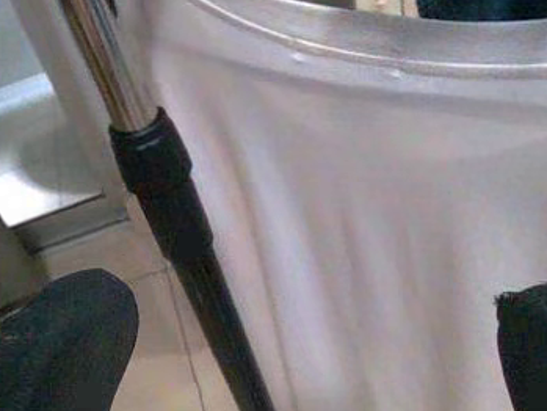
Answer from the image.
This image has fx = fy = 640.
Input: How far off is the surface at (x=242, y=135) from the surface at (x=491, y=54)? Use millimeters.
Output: 132 mm
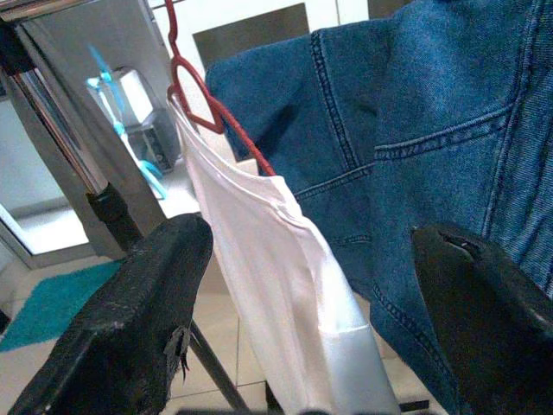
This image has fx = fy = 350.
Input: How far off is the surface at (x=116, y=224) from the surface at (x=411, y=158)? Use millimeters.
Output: 317 mm
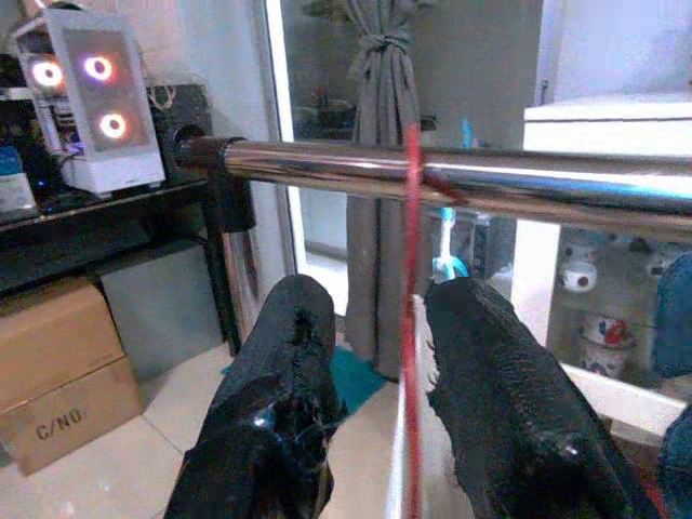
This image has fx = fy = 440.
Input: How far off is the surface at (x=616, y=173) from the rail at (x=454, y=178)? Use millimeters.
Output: 49 mm
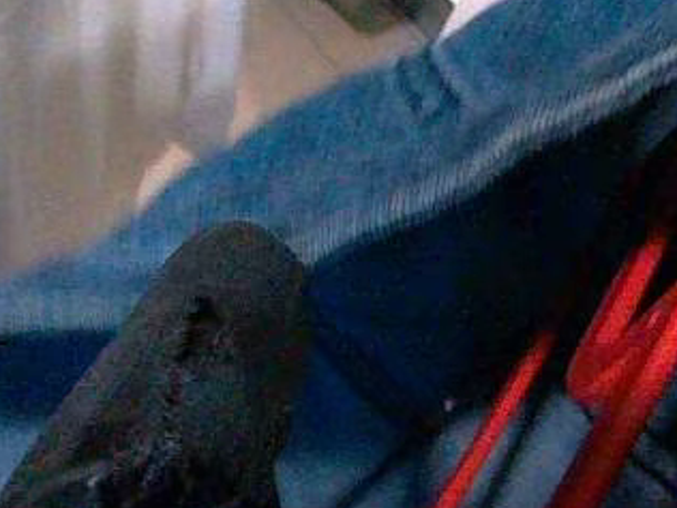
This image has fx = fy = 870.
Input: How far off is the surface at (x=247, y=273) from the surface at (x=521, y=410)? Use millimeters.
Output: 68 mm
